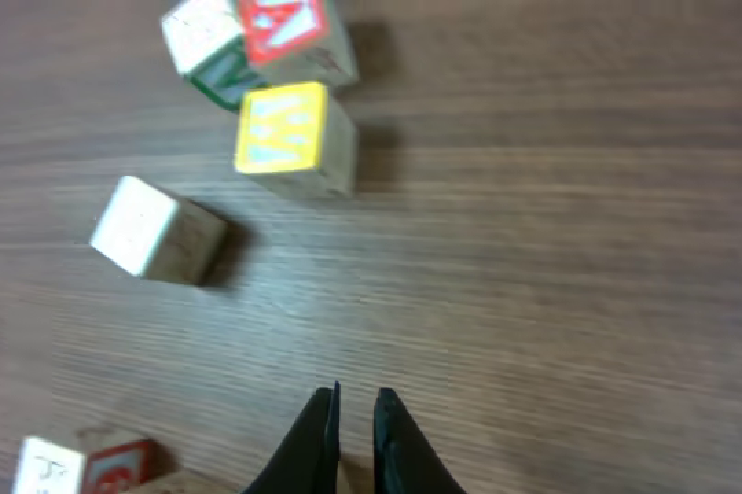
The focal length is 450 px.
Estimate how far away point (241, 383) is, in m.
0.167
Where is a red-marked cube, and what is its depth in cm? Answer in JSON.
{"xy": [77, 465], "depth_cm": 15.0}
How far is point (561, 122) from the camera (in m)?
0.144
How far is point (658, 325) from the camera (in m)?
0.124
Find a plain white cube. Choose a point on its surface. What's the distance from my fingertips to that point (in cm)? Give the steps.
Where the fingertips would meet: at (354, 409), depth ≈ 9.5 cm
Plain white cube: at (155, 229), depth ≈ 15.6 cm
Ahead = object depth - fingertip depth = 15.6 - 9.5 = 6.1 cm
Right of the fingertips ≈ -7.0 cm
Down from the fingertips ≈ -4.0 cm
Total distance = √(ahead² + right² + down²) = √(6.1² + (-7.0)² + (-4.0)²) = 10.1 cm
